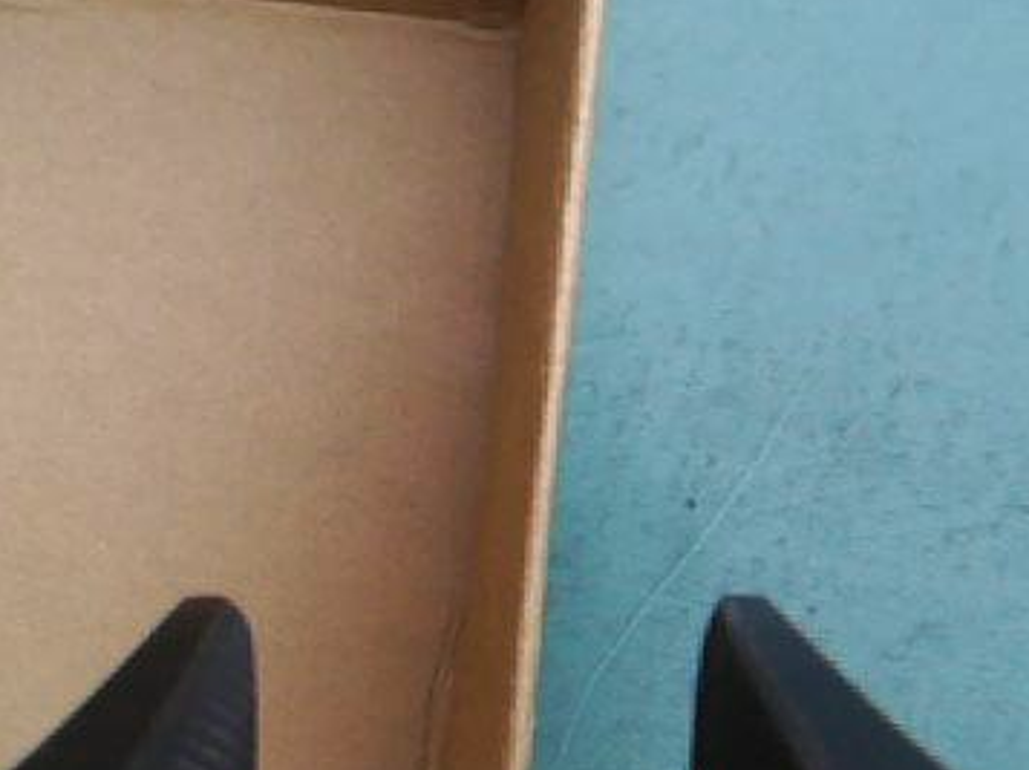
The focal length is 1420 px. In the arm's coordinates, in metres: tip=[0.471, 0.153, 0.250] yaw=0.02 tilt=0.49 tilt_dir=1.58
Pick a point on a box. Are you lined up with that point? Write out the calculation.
Box: at (61, 102)
Where the gripper would land: (449, 589)
Gap right in the picture ≈ -0.081 m
Gap up in the picture ≈ 0.096 m
Picture right, in the arm's axes = (cos(yaw), sin(yaw)) = (cos(0.02), sin(0.02)) = (1.000, 0.020)
Picture up, in the arm's axes = (-sin(yaw), cos(yaw)) = (-0.020, 1.000)
Move = gap right · picture right + gap up · picture up = -0.081 · (1.000, 0.020) + 0.096 · (-0.020, 1.000) = (-0.083, 0.094) m
Target = tip + move = (0.471, 0.153) + (-0.083, 0.094) = (0.388, 0.247) m
Length of the move = √((-0.083)² + 0.094²) = 0.125 m
Lined up (within 0.02 m)? 0.125 ≥ 0.02, so no
